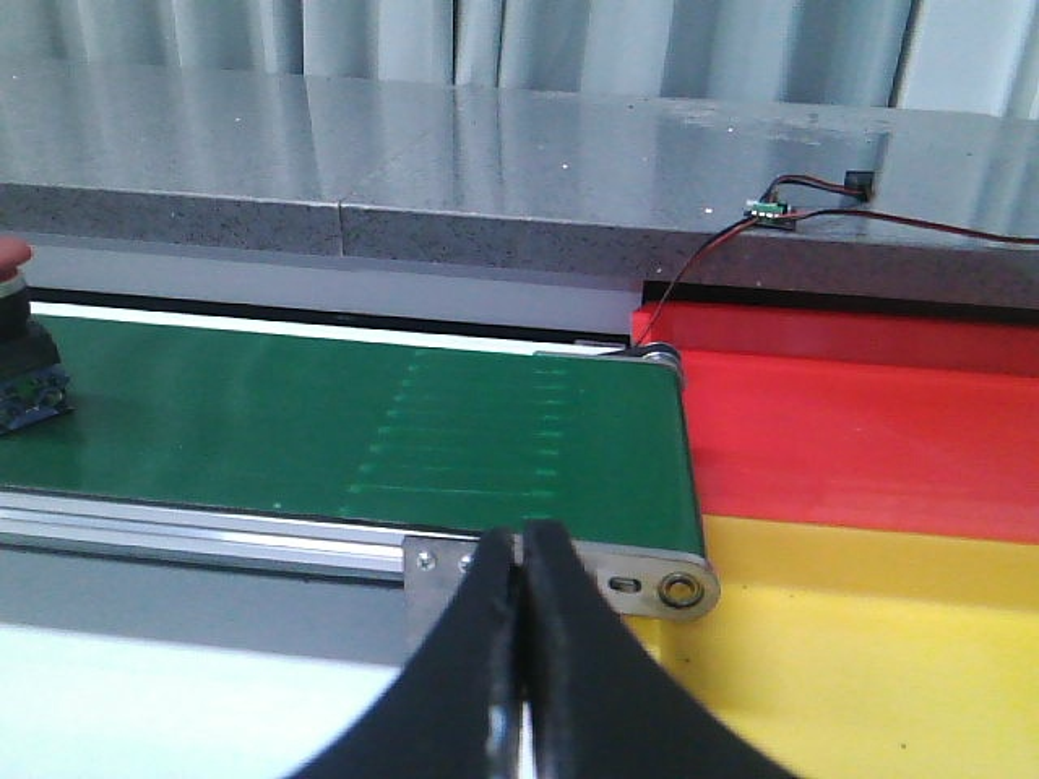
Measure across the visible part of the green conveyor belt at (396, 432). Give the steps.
True span ≈ 27.4 cm
Edge pixels: (74, 403), (686, 459)
Span in pixels = √((686 - 74)² + (459 - 403)²) = 615 px
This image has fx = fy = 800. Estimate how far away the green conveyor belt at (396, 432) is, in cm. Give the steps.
Depth = focal length × true span / span in pixels = 800 × 27.4 / 615 = 35.6 cm
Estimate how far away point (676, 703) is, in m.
0.070
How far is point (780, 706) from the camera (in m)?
0.309
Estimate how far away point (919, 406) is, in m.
0.519
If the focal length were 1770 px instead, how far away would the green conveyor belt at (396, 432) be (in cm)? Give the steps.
Depth = focal length × true span / span in pixels = 1770 × 27.4 / 615 = 78.9 cm
